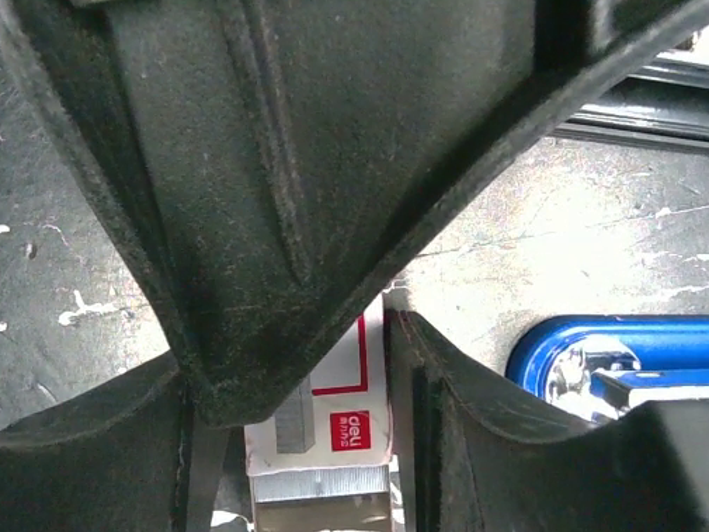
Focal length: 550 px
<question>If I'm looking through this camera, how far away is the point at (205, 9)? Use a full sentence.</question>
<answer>By my estimate, the point at (205, 9) is 6.1 cm from the camera.</answer>
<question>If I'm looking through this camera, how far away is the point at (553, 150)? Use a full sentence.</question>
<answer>By my estimate, the point at (553, 150) is 15.7 cm from the camera.</answer>
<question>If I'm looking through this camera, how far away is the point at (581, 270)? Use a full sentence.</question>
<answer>By my estimate, the point at (581, 270) is 15.9 cm from the camera.</answer>
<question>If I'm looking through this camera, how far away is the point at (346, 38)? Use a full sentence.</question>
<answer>By my estimate, the point at (346, 38) is 6.3 cm from the camera.</answer>
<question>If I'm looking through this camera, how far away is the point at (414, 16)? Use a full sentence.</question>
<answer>By my estimate, the point at (414, 16) is 6.2 cm from the camera.</answer>
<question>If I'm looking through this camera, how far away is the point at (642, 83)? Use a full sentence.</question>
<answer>By my estimate, the point at (642, 83) is 15.0 cm from the camera.</answer>
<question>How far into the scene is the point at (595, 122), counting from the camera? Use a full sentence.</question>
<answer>The depth of the point at (595, 122) is 15.6 cm.</answer>
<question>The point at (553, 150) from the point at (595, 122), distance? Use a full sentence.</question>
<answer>Measured point to point, the point at (553, 150) and the point at (595, 122) are 1.4 cm apart.</answer>
